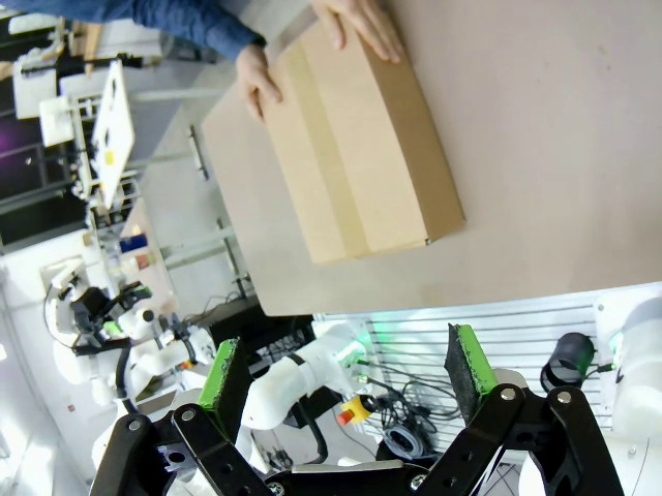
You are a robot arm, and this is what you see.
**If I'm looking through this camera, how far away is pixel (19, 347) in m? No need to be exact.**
3.2 m

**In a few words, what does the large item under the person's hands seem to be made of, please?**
Brown cardboard

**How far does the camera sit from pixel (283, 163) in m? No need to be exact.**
0.6 m

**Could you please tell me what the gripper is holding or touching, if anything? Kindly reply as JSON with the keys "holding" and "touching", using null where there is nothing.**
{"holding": null, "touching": null}

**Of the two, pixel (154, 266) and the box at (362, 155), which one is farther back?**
pixel (154, 266)

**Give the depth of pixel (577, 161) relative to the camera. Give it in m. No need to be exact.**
0.4 m

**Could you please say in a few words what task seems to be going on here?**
A person positioning a box on a table

